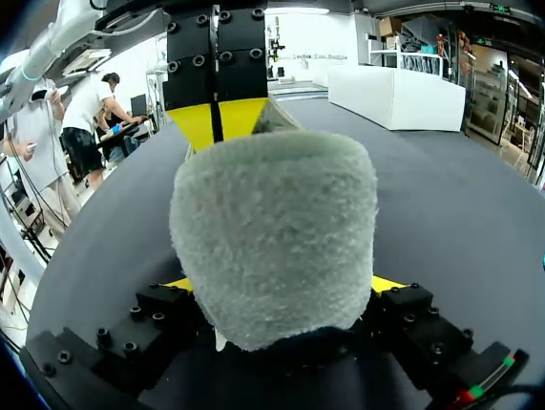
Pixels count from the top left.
the spot at (x=146, y=118) distance from viewpoint (feet)	6
estimated depth of the spot at (x=341, y=42) (feet)	10
the spot at (x=408, y=60) camera depth (feet)	7
